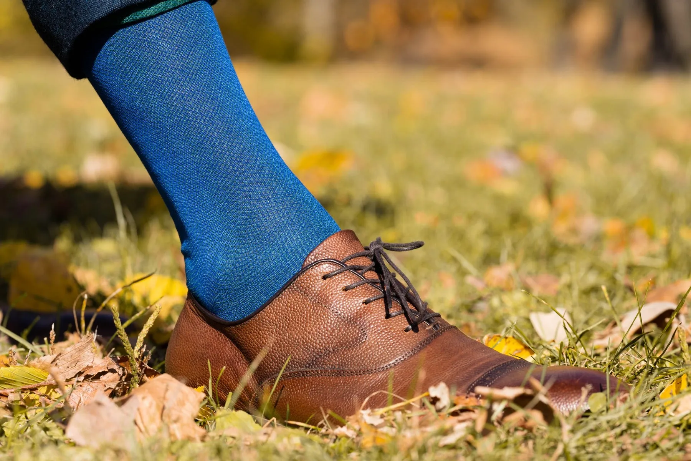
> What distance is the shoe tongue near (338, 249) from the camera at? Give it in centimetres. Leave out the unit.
64.1
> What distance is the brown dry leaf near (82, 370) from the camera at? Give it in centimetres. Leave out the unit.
63.2
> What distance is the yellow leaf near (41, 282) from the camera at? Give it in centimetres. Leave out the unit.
81.1
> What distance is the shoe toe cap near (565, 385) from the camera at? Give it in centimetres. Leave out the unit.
57.2
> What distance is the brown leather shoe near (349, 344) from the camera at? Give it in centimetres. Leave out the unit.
61.9
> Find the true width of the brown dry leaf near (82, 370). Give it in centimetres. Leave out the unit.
5.8
